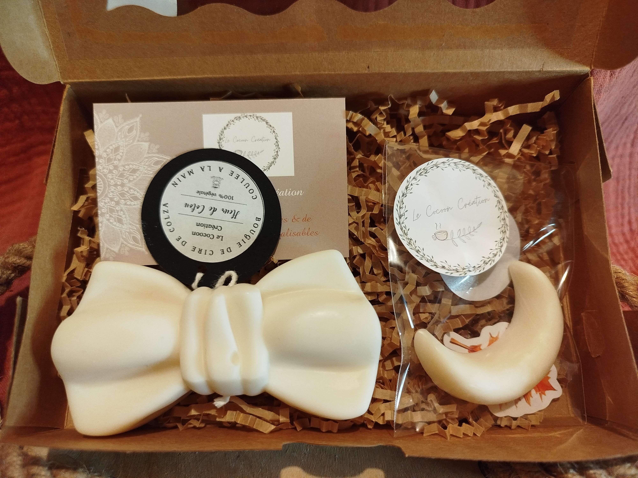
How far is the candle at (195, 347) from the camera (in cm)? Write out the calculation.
Opposite edges: (51, 351), (380, 333)
Real size ≈ 10.4 cm
Size in pixels = √((380 - 51)² + (351 - 333)²) = 329 px
Focal length ≈ 440 px
Distance = focal length × real size / size in pixels = 440 × 10.4 / 329 = 13.9 cm
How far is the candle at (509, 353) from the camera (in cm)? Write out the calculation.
Opposite edges: (434, 384), (557, 295)
Real size ≈ 4.9 cm
Size in pixels = √((557 - 434)² + (384 - 295)²) = 152 px
Distance = focal length × real size / size in pixels = 440 × 4.9 / 152 = 14.2 cm
